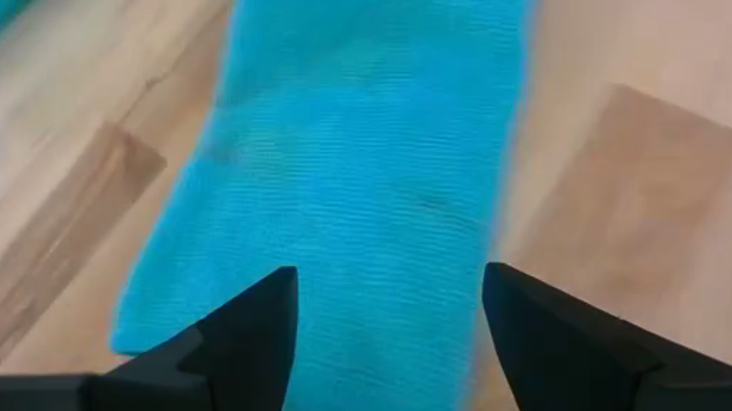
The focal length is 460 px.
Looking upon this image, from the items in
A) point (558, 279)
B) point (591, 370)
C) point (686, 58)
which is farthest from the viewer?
point (686, 58)

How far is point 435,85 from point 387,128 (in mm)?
25

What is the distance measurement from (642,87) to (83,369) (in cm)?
22.2

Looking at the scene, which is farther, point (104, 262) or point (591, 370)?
point (104, 262)

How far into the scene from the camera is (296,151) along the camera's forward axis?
0.162m

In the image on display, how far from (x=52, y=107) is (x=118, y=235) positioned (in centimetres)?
7.6

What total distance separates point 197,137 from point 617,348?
16.3 centimetres

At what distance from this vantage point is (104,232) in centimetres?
17.0

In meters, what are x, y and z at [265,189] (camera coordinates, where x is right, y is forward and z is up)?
(-0.035, 0.158, 0.006)

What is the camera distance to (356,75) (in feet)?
0.560

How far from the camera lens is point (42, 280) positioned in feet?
0.543

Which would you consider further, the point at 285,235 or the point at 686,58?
the point at 686,58

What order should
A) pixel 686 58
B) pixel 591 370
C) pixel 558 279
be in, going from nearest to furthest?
pixel 591 370
pixel 558 279
pixel 686 58

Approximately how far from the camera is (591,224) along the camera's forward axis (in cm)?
15.3

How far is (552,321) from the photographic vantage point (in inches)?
3.05

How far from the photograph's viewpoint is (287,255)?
0.148 m

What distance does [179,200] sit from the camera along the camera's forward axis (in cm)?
16.2

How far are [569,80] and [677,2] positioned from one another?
56 mm

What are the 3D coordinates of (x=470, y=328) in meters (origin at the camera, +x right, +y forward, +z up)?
(0.031, 0.137, -0.037)

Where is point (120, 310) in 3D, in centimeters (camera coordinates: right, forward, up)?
(-8.3, 14.9, -3.5)

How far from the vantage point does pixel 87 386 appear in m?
0.034

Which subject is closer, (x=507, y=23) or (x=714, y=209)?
(x=714, y=209)

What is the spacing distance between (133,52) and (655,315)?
0.228 meters
